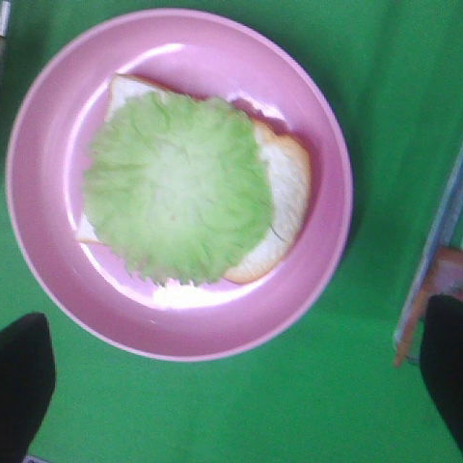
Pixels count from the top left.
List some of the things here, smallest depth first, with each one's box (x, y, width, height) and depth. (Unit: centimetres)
- white bread slice: [76, 75, 235, 209]; 26.4 cm
- green lettuce leaf: [83, 93, 190, 191]; 27.8 cm
- pink plate: [7, 9, 345, 352]; 28.1 cm

